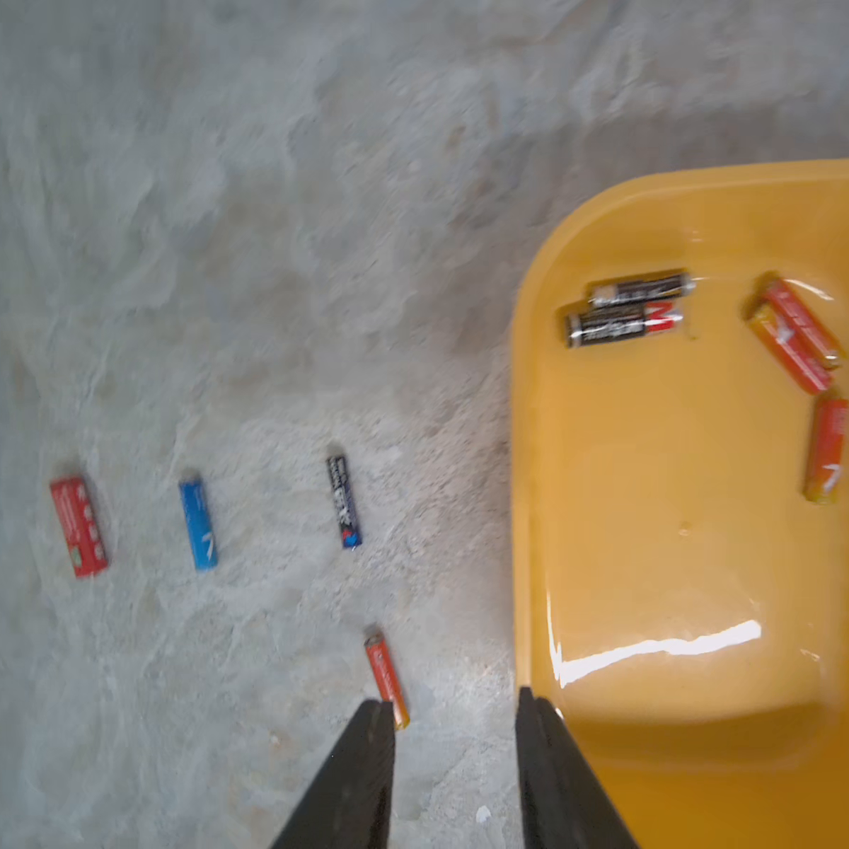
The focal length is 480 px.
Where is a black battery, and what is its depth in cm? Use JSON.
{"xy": [635, 320], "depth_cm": 20.2}
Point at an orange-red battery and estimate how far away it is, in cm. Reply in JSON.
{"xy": [380, 661], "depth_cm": 22.8}
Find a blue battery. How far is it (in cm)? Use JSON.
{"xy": [192, 487], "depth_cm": 22.9}
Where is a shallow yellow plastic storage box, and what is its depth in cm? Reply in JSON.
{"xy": [772, 652], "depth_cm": 21.9}
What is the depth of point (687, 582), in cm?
21.9
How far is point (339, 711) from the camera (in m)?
0.241
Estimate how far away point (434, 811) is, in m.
0.241
